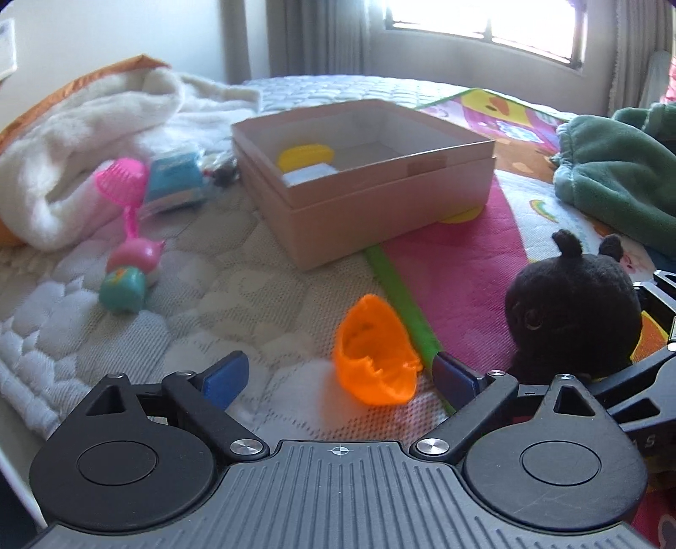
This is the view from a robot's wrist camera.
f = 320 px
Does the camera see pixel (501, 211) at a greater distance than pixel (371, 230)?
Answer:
Yes.
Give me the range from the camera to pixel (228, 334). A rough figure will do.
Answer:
About 7 inches.
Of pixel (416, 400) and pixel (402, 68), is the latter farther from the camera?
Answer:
Yes.
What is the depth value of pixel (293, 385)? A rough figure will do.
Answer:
Pixel (293, 385) sits about 6 inches away.
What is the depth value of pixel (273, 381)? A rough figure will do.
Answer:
Estimated at 6 inches.
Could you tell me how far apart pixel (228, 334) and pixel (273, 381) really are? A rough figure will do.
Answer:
They're about 2 inches apart.
